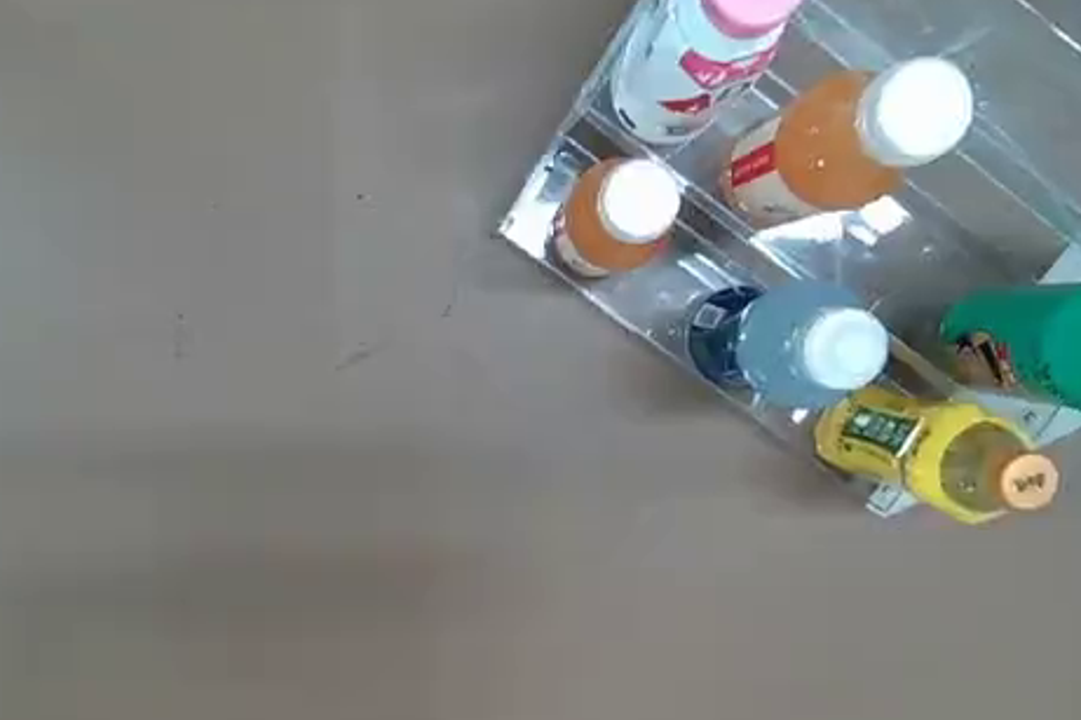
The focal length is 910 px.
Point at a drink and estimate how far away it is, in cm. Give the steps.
Location: (842, 144)
Opposite edges: (812, 90), (885, 193)
Span in the image = √((885 − 812)² + (193 − 90)²) = 126 px
Real span ≈ 5.7 cm
Distance from the camera = focal length × real span / span in the image = 910 × 5.7 / 126 = 41.2 cm
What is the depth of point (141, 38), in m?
0.624
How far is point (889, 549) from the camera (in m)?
0.680
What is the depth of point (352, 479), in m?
0.672
